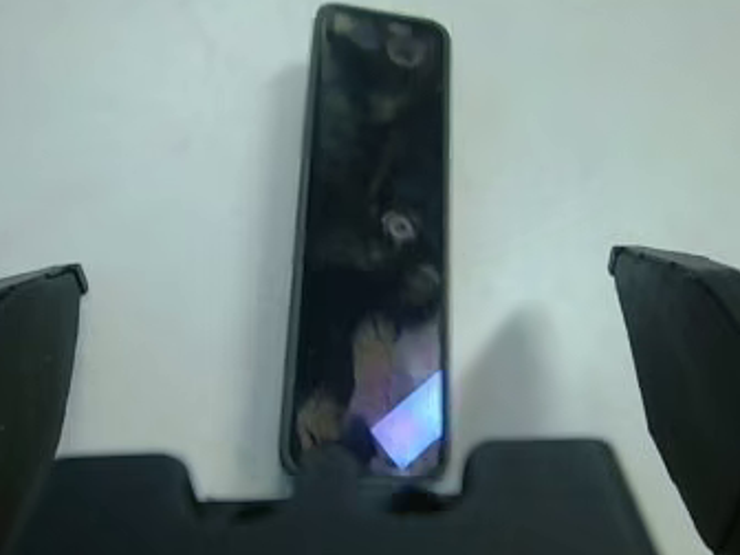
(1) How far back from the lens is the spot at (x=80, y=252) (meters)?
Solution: Around 0.119 m
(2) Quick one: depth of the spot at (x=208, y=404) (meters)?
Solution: Around 0.115 m
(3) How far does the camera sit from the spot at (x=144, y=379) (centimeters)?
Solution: Around 11.4 cm
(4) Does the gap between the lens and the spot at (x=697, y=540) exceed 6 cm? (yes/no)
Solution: Yes
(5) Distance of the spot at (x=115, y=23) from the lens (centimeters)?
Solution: Around 13.5 cm
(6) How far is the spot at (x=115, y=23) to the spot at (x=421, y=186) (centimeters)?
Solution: Around 7.3 cm
